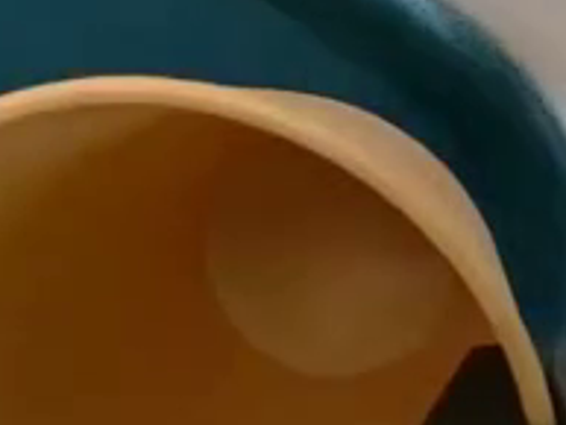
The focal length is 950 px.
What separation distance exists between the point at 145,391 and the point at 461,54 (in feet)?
0.301

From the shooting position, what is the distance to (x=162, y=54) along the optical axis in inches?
8.79

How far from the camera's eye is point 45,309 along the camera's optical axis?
0.137m

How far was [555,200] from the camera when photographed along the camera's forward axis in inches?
7.61

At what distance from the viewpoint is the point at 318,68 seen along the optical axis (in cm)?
21.4

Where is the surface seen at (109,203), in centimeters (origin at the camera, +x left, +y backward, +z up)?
(2.5, -14.4, 0.1)

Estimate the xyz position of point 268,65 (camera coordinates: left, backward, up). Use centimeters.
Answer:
(0.3, -21.7, 3.3)

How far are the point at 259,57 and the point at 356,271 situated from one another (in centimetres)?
6.7

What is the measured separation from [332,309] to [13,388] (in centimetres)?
6.1

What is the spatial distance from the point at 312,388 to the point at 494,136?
0.220ft

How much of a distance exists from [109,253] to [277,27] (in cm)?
8.6

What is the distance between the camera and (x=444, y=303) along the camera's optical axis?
171 millimetres

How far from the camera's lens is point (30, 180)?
0.399 feet

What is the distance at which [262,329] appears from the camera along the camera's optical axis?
17.5 centimetres

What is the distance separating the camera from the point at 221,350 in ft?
0.554

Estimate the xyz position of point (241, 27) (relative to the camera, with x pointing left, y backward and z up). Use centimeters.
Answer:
(0.8, -21.8, 4.1)

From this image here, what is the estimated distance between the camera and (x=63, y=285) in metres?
0.140
